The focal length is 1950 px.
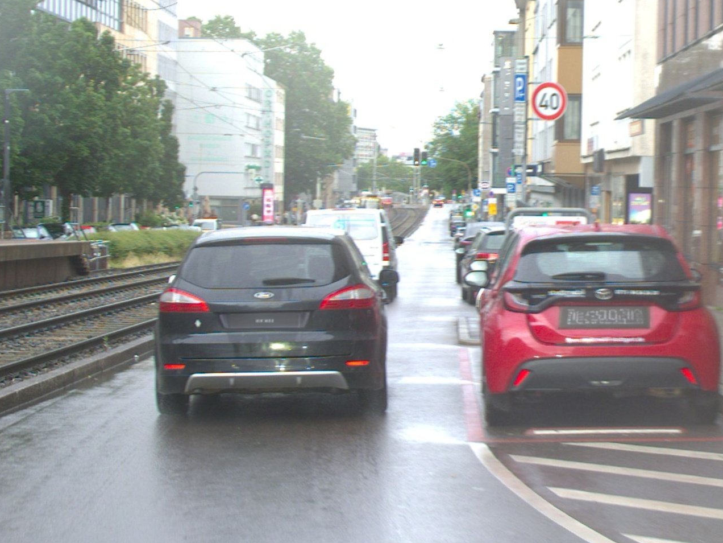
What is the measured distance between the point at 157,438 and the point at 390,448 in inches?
67.1

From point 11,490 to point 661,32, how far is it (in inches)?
1387

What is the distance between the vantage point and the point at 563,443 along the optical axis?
44.7ft

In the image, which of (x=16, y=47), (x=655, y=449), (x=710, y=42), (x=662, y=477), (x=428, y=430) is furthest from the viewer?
(x=16, y=47)

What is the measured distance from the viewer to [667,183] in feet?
148

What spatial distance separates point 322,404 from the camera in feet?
48.9

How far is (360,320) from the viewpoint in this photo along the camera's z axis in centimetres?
1419

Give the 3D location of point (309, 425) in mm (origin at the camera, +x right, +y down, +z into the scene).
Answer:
(-386, 1132, 14477)

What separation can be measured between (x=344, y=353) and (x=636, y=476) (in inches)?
89.2

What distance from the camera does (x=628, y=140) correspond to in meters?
52.2

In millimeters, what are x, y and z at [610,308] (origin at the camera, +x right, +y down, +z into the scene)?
(1786, 267, 13943)

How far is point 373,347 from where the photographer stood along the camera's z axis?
14215 millimetres

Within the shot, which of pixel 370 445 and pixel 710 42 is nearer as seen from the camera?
pixel 370 445

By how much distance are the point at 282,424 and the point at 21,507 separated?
463 cm

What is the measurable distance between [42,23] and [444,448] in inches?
2638

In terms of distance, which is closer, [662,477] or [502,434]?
[662,477]

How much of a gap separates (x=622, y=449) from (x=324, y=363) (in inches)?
87.2

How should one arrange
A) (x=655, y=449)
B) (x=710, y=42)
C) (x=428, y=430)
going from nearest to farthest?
(x=655, y=449) → (x=428, y=430) → (x=710, y=42)

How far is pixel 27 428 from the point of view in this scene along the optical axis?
15.0 m

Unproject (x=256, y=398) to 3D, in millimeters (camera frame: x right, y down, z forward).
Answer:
(-756, 905, 14085)

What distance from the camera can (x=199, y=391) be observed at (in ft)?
46.4

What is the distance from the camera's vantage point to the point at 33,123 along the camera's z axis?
3057 inches
